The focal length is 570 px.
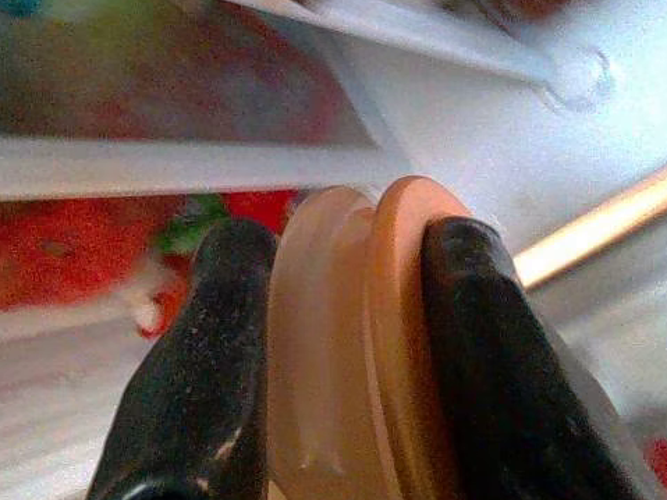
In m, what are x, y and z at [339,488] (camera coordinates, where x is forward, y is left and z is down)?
(0.071, -0.001, 0.029)

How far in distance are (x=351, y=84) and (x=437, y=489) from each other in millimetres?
543

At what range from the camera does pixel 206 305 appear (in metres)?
0.07

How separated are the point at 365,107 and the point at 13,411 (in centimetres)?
52.6

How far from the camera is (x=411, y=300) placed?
3.14 inches

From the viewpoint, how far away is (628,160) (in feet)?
1.45

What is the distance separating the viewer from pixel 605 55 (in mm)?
442

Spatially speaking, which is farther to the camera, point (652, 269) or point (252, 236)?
point (652, 269)

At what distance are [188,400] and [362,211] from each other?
5.4 cm

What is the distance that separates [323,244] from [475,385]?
1.50 inches

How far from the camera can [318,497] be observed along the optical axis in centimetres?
7.3

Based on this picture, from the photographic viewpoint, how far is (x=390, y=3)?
303mm

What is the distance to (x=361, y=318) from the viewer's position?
78 mm

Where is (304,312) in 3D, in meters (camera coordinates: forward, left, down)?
(0.084, 0.004, 0.009)

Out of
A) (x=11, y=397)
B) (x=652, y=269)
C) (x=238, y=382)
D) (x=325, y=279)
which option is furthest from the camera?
(x=11, y=397)

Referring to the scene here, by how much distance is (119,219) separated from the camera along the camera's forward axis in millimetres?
442

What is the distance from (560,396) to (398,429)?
0.059 ft

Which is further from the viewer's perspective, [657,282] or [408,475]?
[657,282]

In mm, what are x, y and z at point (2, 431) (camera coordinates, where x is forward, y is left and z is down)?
(632, 379, 207)

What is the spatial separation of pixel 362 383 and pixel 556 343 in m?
0.02

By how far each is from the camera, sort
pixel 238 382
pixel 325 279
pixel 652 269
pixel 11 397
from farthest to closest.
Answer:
pixel 11 397
pixel 652 269
pixel 325 279
pixel 238 382

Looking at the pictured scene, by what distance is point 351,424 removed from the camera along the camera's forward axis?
0.232 feet

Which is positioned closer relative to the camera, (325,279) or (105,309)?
(325,279)
